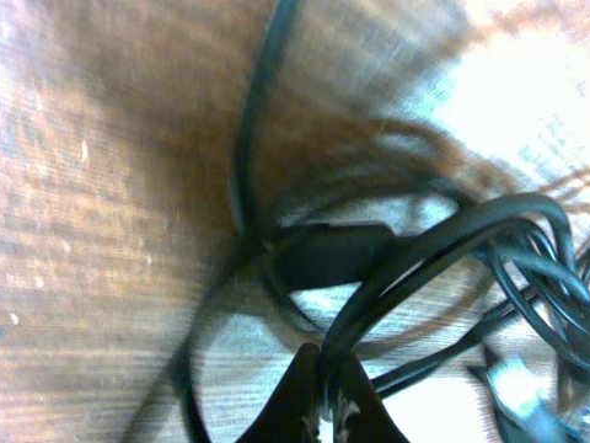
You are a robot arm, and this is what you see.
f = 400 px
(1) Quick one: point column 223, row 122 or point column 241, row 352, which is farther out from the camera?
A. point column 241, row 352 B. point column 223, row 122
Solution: A.
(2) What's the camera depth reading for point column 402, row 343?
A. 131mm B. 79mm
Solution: A.
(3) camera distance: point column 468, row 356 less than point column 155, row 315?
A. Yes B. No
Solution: B.
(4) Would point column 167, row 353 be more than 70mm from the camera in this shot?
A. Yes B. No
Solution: A.
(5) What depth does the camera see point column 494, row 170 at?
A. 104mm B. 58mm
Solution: A.
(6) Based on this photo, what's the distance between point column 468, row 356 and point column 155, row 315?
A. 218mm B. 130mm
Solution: B.
